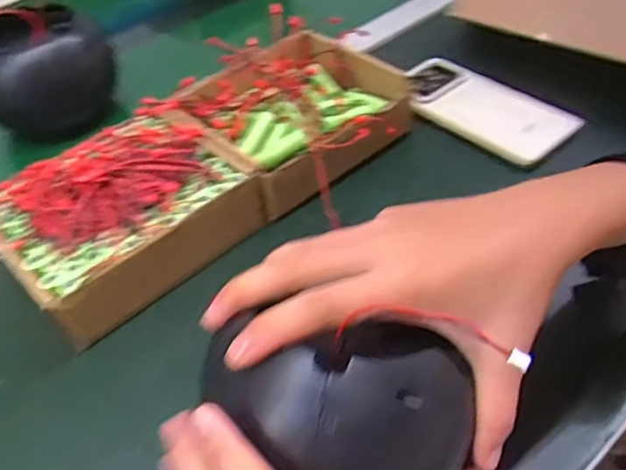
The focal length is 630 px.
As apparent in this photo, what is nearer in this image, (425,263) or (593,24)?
(425,263)

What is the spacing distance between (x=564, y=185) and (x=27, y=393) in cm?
34.9

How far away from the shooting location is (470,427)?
0.281 meters

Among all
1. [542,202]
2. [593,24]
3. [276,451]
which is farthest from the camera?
[593,24]

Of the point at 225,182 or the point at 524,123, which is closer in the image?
the point at 225,182

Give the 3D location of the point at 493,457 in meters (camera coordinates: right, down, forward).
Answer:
(0.081, 0.099, 0.280)

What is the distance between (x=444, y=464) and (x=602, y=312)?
0.128 meters

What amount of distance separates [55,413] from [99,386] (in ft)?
0.099

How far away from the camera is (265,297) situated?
11.32 inches

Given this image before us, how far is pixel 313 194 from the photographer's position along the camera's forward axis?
488mm

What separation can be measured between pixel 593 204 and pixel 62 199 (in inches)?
13.22

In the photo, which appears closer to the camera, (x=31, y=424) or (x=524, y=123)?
(x=31, y=424)

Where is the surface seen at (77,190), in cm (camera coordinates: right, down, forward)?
(-16.5, -3.1, 44.0)

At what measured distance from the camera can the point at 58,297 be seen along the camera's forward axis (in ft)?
1.278

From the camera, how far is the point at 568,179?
1.060ft

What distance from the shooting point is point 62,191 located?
0.442 meters

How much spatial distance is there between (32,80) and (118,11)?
53.2cm

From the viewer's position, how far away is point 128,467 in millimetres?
387

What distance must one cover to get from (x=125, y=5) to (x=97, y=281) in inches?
30.72

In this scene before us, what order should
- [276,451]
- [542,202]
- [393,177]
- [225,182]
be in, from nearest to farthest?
[276,451], [542,202], [225,182], [393,177]

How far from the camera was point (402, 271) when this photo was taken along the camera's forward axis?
0.271m

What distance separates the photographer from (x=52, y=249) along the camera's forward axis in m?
0.416

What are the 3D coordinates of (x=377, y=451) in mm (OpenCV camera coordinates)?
(28, 93, 268)
